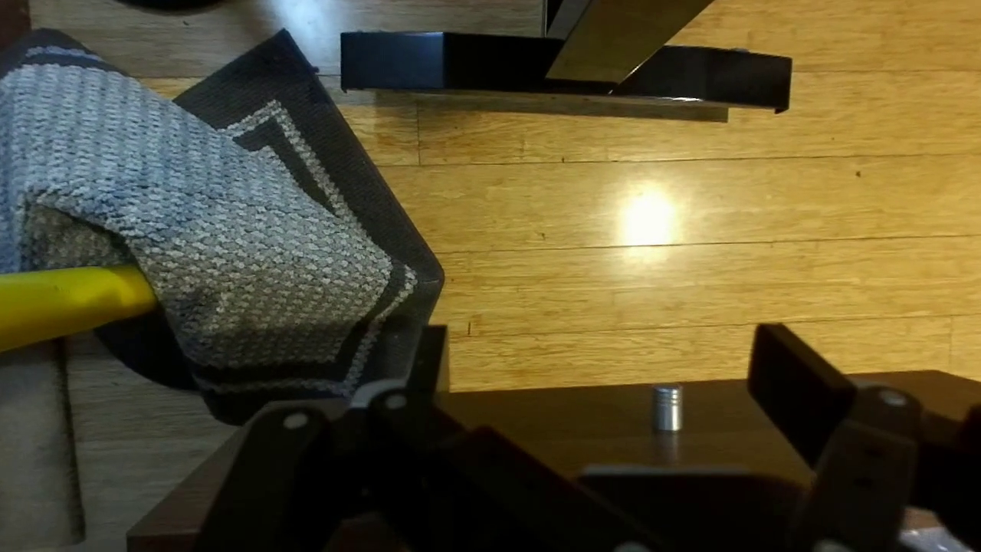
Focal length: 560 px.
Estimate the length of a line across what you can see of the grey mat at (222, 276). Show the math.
Actual span ≈ 54.0 cm
Edge pixels: (222, 67), (222, 421)
Apparent span = 421 - 67 = 354 px
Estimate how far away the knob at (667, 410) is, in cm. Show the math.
Actual span ≈ 1.8 cm
Edge pixels: (667, 385), (667, 432)
Apparent span = 432 - 385 = 47 px
Depth = focal length × actual span / apparent span = 560 × 1.8 / 47 = 21.4 cm
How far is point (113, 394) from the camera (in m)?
0.89
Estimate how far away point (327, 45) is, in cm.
86.1
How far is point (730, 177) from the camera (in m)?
0.90
